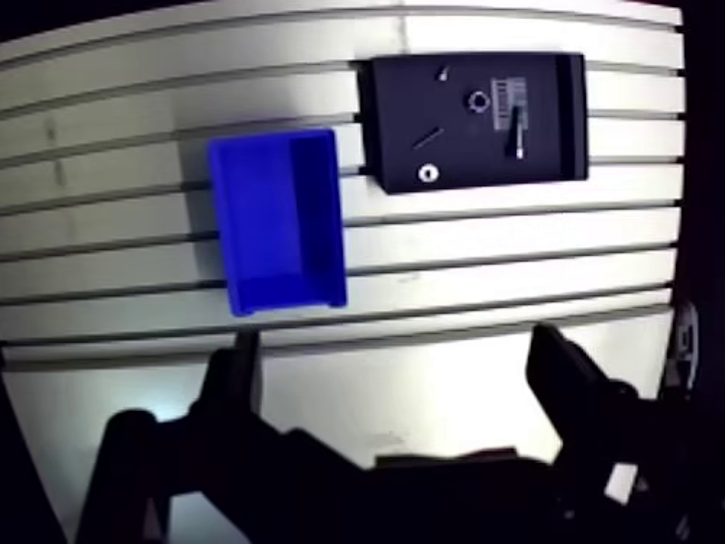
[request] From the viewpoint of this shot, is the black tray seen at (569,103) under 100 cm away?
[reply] yep
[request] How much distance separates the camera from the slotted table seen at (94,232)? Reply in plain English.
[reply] About 50 cm from the camera.
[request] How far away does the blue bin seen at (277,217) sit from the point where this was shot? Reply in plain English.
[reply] Estimated at 52 cm.
